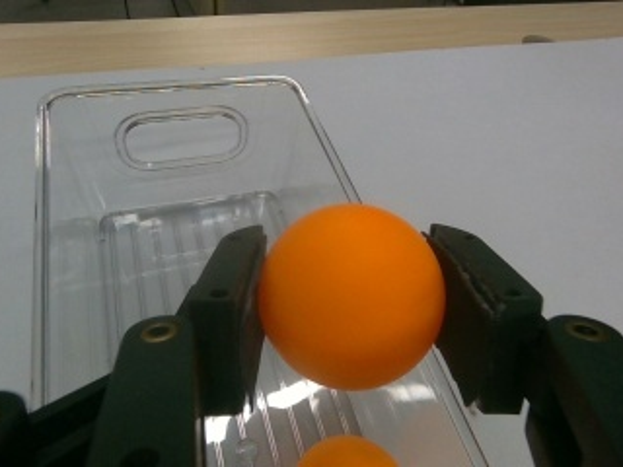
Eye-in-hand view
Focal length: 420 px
Prompt: Which object, the spot at (228,333) or the spot at (452,102), has more distance to the camera?
Response: the spot at (452,102)

Prompt: How much distance separates the camera from the orange ball near (351,294) in millimeters?
Response: around 68mm

Prompt: Relative to the camera, is the spot at (146,240) nearer than the spot at (158,109)? (Y/N)
Response: N

Prompt: From this vantage point, how far off is the spot at (160,71) in millimeters?
Response: around 284mm

